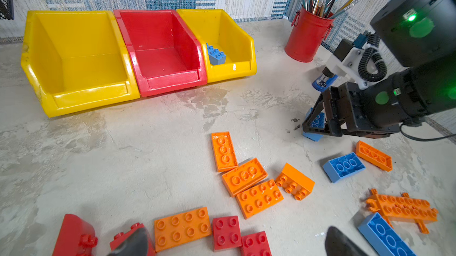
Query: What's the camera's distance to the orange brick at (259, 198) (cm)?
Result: Around 25.9 cm.
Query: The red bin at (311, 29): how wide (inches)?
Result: Probably around 3.3 in.
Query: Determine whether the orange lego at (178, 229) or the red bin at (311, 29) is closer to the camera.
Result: The orange lego is nearer the lens.
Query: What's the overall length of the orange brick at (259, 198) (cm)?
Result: It comes to about 6.4 cm.
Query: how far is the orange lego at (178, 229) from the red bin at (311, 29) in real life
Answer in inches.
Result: They're about 20.3 in apart.
